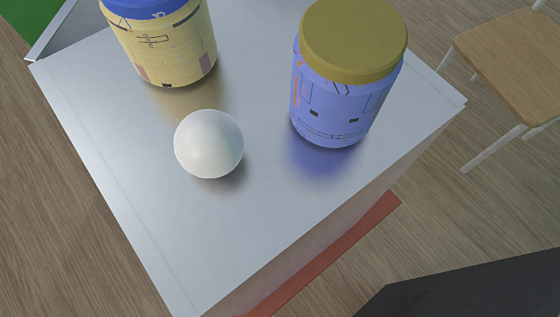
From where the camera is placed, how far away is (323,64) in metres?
0.214

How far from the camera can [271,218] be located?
0.279m

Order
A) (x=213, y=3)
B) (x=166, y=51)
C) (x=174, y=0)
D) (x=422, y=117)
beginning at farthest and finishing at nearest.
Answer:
(x=213, y=3), (x=422, y=117), (x=166, y=51), (x=174, y=0)

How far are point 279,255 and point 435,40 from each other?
195.3cm

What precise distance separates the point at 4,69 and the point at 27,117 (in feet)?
1.162

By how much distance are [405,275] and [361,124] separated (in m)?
1.273

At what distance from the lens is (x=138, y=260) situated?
53.75 inches

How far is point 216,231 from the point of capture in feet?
0.900

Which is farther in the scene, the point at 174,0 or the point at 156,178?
the point at 156,178

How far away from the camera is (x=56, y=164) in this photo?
1535 millimetres

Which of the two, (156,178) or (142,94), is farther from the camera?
(142,94)

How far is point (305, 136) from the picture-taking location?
0.300 meters

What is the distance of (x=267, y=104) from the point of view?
325mm

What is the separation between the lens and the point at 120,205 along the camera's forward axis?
282 mm

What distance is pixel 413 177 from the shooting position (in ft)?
5.006

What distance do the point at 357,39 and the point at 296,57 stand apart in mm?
43

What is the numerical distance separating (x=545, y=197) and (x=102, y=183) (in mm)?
1807

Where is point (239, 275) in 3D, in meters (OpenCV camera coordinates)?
(-0.032, 0.091, 0.261)

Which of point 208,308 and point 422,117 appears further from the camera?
point 422,117

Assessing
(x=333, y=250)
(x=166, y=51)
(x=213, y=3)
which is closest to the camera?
(x=166, y=51)

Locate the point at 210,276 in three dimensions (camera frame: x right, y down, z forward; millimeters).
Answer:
(-54, 92, 260)

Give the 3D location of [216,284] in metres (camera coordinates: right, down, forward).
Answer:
(-0.049, 0.097, 0.258)

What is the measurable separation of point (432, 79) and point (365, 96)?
15.1cm
